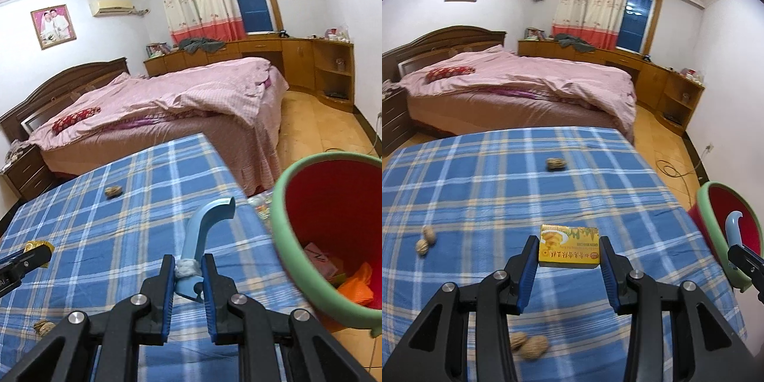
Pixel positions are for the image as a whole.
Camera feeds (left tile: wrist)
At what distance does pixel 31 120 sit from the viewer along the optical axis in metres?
1.60

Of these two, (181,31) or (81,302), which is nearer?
(81,302)

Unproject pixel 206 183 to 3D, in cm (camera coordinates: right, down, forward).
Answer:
(2.3, -1.1, 30.8)

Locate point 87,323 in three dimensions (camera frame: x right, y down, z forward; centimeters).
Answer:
(-3.8, 4.7, 5.7)

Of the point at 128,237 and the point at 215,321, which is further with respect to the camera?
the point at 128,237

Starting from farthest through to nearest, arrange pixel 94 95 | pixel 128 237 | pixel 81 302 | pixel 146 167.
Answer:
pixel 94 95
pixel 146 167
pixel 128 237
pixel 81 302

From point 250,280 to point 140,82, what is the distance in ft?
8.22

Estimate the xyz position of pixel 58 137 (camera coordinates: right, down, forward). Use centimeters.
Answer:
(-108.1, -45.9, 141.1)

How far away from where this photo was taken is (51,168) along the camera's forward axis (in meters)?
1.61

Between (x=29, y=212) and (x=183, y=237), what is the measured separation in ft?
1.44

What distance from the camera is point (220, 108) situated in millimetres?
744

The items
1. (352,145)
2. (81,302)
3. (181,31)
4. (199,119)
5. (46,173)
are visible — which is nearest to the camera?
(81,302)

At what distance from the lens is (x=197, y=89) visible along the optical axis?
0.83 m

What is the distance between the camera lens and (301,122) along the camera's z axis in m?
1.63

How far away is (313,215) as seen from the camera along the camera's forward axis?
31.5cm

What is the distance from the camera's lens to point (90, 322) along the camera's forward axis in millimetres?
61

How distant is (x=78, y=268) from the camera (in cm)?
23.6

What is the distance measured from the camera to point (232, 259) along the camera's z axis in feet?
0.66

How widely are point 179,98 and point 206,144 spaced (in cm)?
53.1

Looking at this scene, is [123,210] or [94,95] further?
[94,95]

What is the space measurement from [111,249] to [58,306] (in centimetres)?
10.8

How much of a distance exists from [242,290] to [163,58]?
366.7 centimetres

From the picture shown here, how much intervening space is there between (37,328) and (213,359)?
0.710 ft
